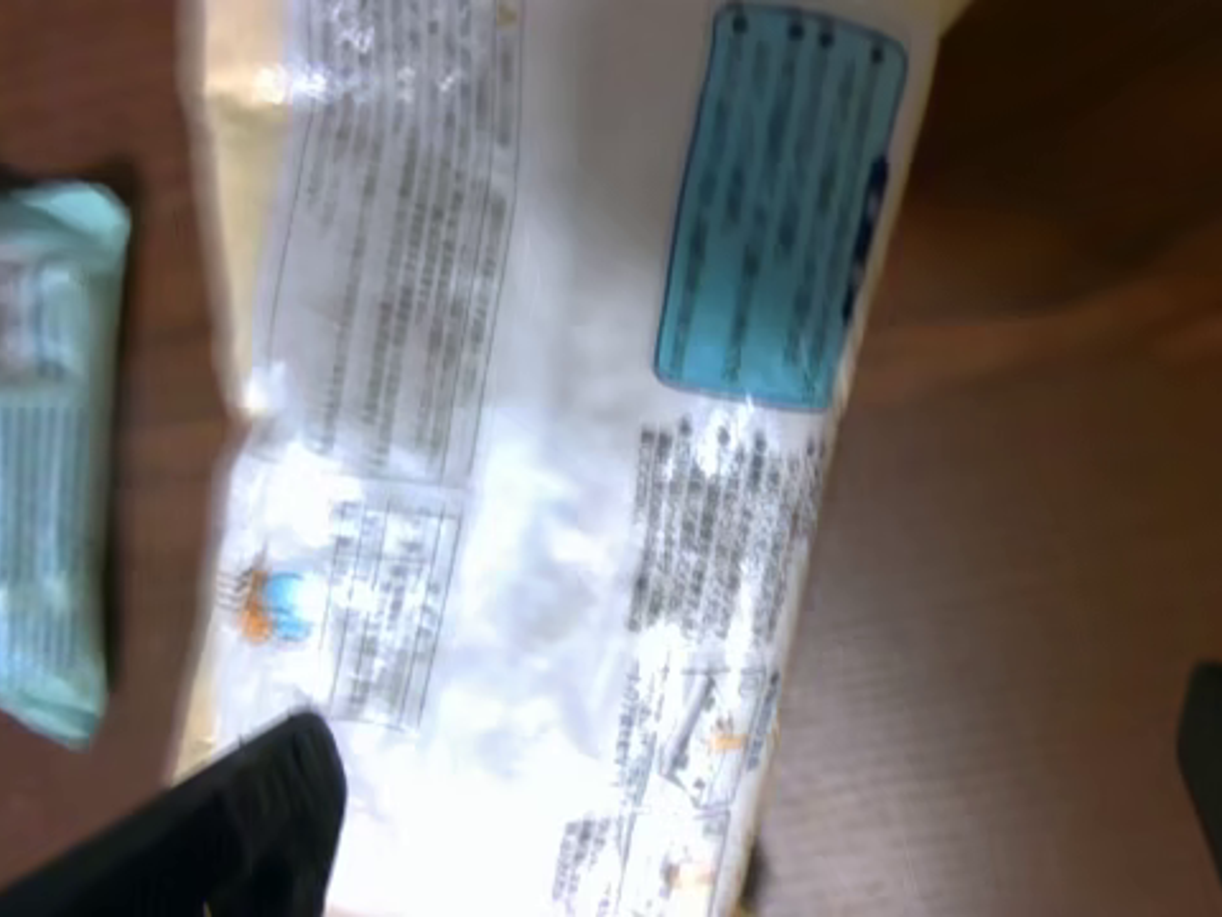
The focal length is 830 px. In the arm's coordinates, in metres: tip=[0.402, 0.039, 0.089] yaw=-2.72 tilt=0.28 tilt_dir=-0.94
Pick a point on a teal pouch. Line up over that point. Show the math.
Teal pouch: at (24, 250)
Where the gripper would land: (760, 545)
Gap right in the image ~ -0.152 m
Gap up in the image ~ 0.065 m
Image right, in the arm's axes = (cos(yaw), sin(yaw)) = (cos(-2.72), sin(-2.72)) = (-0.912, -0.409)
Image up, in the arm's axes = (-sin(yaw), cos(yaw)) = (0.409, -0.912)
Move = gap right * image right + gap up * image up = -0.152 * (-0.912, -0.409) + 0.065 * (0.409, -0.912) = (0.165, 0.003) m
Goal = tip + move = (0.402, 0.039) + (0.165, 0.003) = (0.567, 0.042) m
Distance to move = sqrt(0.165**2 + 0.003**2) = 0.165 m
Lined up already (within 0.02 m)? 0.165 >= 0.02, so no
